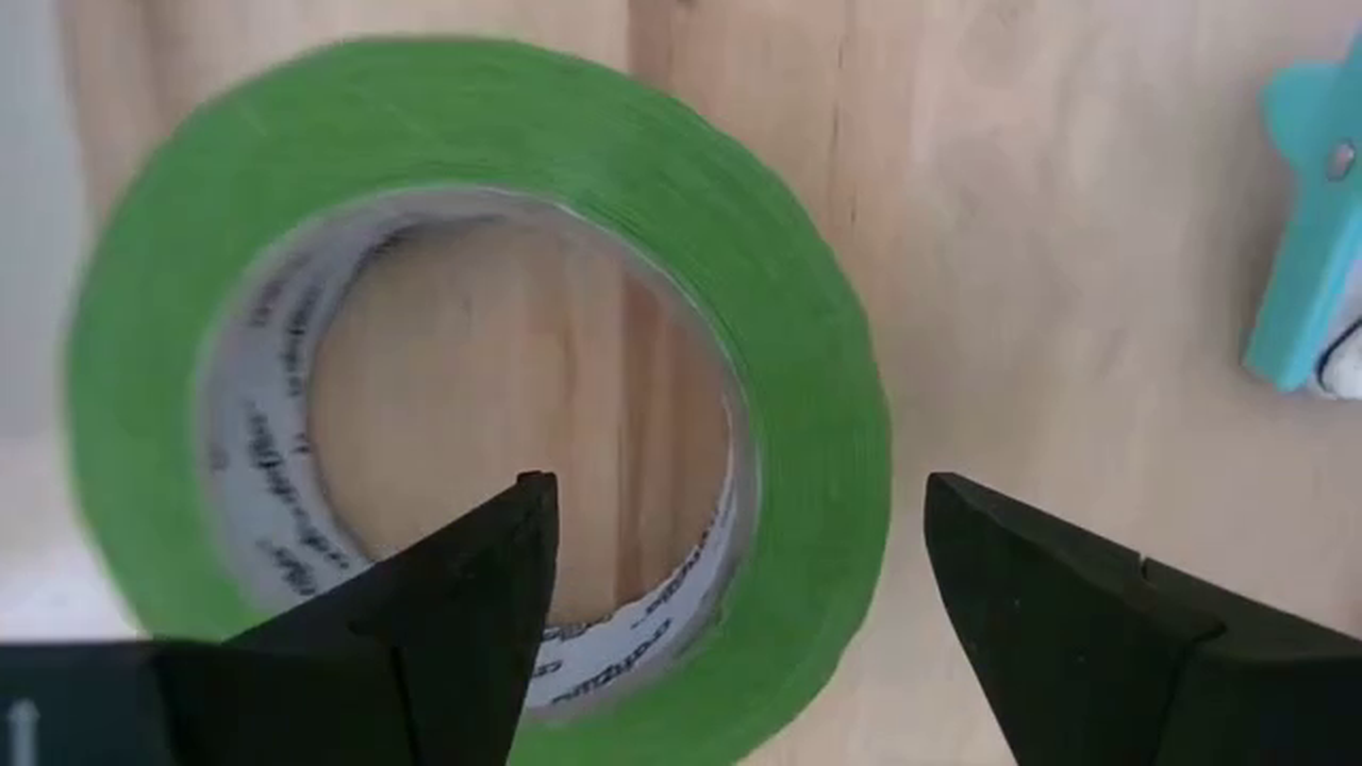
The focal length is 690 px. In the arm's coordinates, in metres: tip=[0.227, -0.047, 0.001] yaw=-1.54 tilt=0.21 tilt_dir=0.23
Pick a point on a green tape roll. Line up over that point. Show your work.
Green tape roll: pixel (390, 135)
Spot straight below the gripper: (750, 509)
Error right in the picture ≈ -0.047 m
Error up in the picture ≈ 0.054 m
Picture right, in the arm's axes = (cos(yaw), sin(yaw)) = (cos(-1.54), sin(-1.54)) = (0.031, -1.000)
Picture up, in the arm's axes = (-sin(yaw), cos(yaw)) = (1.000, 0.031)
Move = error right × picture right + error up × picture up = -0.047 × (0.031, -1.000) + 0.054 × (1.000, 0.031) = (0.053, 0.049) m
New position = tip + move = (0.227, -0.047) + (0.053, 0.049) = (0.280, 0.002) m
Length of the move = √(0.053² + 0.049²) = 0.072 m
Lined up before moving (within 0.02 m)? 0.072 ≥ 0.02, so no
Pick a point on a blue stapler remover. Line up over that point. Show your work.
Blue stapler remover: pixel (1303, 354)
Spot straight below the gripper: (750, 509)
Error right in the picture ≈ 0.086 m
Error up in the picture ≈ 0.025 m
Picture right, in the arm's axes = (cos(yaw), sin(yaw)) = (cos(-1.54), sin(-1.54)) = (0.031, -1.000)
Picture up, in the arm's axes = (-sin(yaw), cos(yaw)) = (1.000, 0.031)
Move = error right × picture right + error up × picture up = 0.086 × (0.031, -1.000) + 0.025 × (1.000, 0.031) = (0.028, -0.085) m
New position = tip + move = (0.227, -0.047) + (0.028, -0.085) = (0.255, -0.132) m
Length of the move = √(0.028² + (-0.085)²) = 0.089 m
Lined up before moving (within 0.02 m)? 0.089 ≥ 0.02, so no
